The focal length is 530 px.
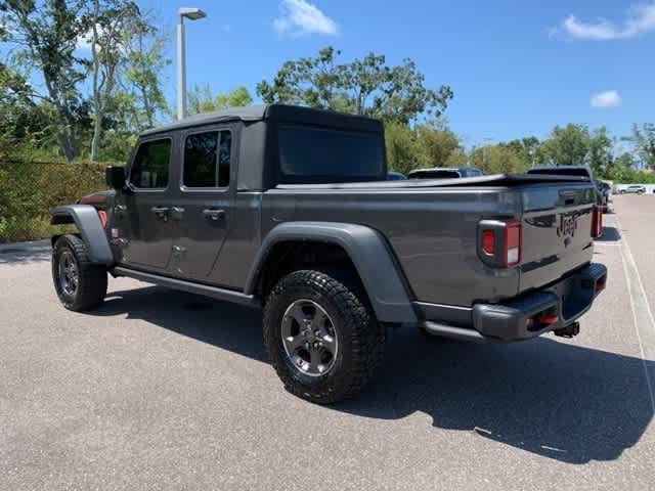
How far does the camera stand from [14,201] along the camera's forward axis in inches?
477

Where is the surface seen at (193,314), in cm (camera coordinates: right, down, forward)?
(-145, 75, 569)

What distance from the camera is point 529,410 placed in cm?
336

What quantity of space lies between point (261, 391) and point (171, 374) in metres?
0.77

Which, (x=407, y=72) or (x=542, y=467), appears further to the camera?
(x=407, y=72)

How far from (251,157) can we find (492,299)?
2.00 metres

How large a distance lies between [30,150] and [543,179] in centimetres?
1299

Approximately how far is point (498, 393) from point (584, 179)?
177cm

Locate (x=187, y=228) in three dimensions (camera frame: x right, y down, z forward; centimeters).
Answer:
(-114, -14, 429)

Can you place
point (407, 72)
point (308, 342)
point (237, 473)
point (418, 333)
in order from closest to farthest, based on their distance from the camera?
point (237, 473), point (308, 342), point (418, 333), point (407, 72)

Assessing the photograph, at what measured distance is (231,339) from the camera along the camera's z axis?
15.8 feet

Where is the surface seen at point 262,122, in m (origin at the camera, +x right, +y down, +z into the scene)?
(-0.47, -0.89, 3.80)

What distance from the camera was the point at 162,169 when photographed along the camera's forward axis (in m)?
4.66

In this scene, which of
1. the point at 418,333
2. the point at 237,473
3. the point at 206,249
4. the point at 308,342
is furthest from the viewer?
the point at 418,333

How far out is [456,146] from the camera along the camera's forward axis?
37.8 m

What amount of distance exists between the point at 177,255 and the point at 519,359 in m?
2.97

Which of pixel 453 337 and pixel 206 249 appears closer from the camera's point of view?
pixel 453 337

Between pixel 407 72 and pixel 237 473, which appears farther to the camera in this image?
pixel 407 72

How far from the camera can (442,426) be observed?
3.16 metres

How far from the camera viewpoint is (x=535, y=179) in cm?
309

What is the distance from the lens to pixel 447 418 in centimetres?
325

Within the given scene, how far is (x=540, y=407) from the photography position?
3.40 metres

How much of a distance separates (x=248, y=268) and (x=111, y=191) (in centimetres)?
236
